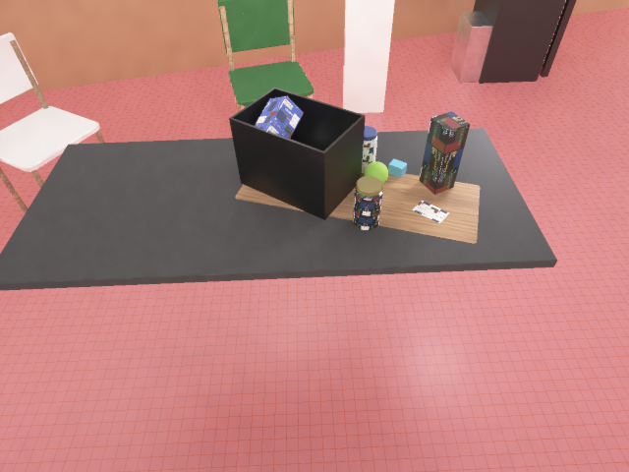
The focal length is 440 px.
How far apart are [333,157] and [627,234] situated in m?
1.971

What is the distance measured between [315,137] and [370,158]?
17.2 centimetres

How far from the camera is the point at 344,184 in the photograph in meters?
1.215

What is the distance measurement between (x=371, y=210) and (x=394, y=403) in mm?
922

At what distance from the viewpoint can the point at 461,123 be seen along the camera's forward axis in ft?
3.708

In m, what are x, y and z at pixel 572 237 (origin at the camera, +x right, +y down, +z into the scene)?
(1.332, 0.008, 2.259)

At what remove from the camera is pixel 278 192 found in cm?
123.7

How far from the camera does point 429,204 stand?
123.2 centimetres

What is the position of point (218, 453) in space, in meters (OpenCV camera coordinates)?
(-0.343, 0.779, 1.566)

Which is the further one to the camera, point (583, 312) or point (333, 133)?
point (583, 312)

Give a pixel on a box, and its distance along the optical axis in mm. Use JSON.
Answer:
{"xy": [280, 116], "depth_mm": 1129}

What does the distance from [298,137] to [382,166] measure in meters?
0.278

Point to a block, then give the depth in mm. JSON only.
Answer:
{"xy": [397, 168], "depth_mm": 1301}

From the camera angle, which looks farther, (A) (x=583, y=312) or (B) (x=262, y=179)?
(A) (x=583, y=312)

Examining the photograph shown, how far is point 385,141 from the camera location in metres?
1.454

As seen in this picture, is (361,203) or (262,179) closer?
(361,203)

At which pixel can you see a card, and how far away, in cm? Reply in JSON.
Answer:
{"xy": [430, 211], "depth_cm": 121.0}

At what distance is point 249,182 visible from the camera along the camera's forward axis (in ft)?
4.228

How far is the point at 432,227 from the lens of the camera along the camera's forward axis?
116.9cm

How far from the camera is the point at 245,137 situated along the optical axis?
1.168 metres
